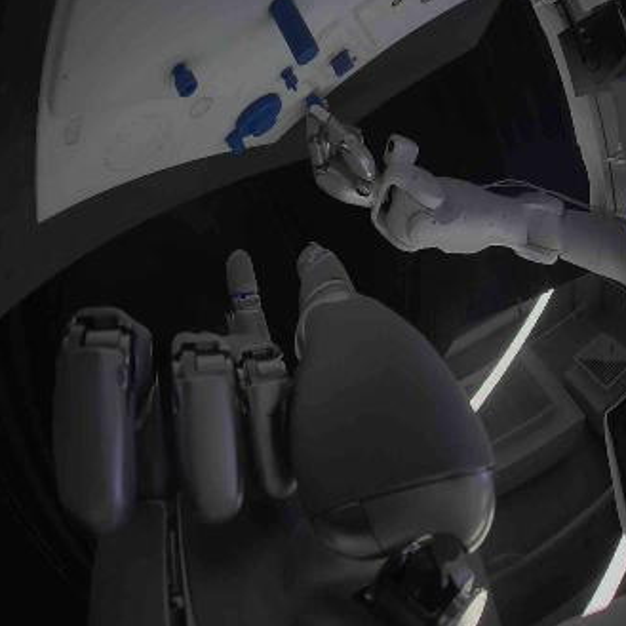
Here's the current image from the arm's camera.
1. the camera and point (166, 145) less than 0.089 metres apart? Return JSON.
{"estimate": false}
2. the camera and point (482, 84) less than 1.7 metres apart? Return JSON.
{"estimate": true}
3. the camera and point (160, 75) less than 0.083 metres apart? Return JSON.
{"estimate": false}
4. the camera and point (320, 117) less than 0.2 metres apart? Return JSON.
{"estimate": false}
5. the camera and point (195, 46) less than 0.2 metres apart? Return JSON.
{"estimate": true}
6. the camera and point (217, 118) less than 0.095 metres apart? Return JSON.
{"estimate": false}
